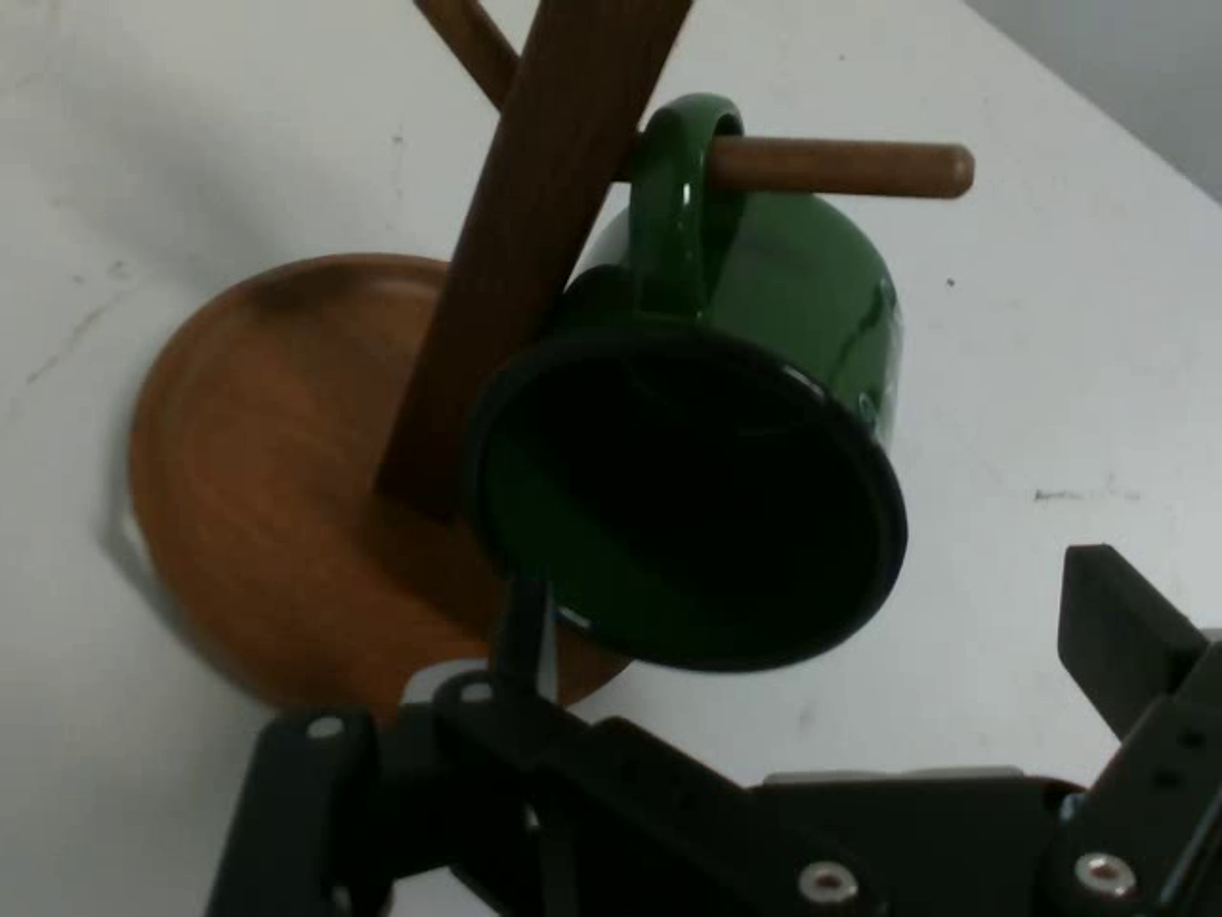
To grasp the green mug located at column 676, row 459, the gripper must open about 79 mm.
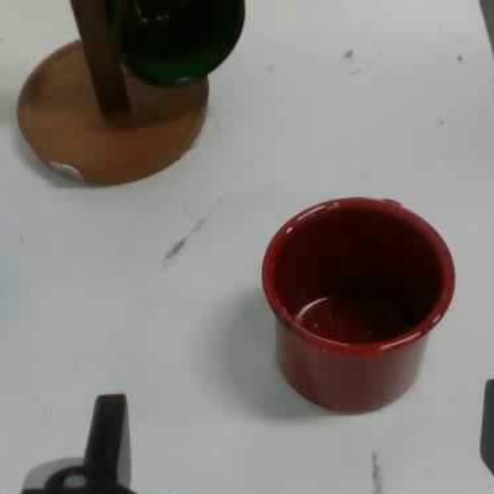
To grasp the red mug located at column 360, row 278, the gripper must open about 87 mm.
